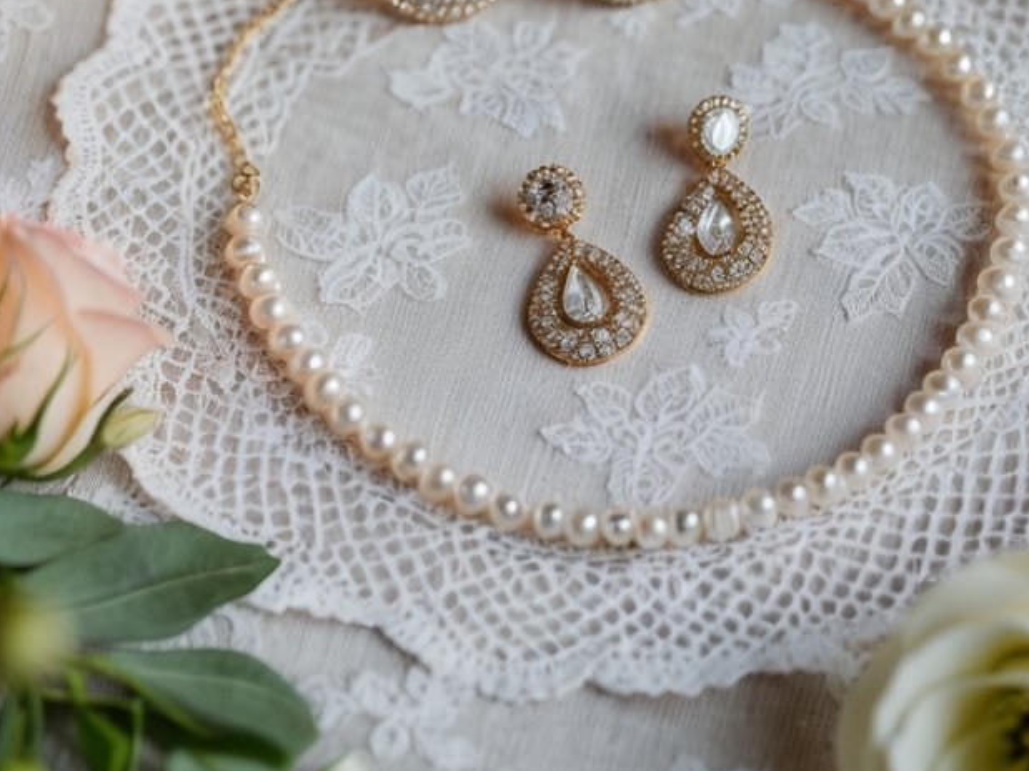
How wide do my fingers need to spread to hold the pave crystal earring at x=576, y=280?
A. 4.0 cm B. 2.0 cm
B. 2.0 cm
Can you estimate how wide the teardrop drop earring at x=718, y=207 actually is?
1.9 cm
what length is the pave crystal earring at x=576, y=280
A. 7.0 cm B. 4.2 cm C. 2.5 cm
B. 4.2 cm
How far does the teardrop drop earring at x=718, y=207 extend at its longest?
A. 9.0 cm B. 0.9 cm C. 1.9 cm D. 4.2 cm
D. 4.2 cm
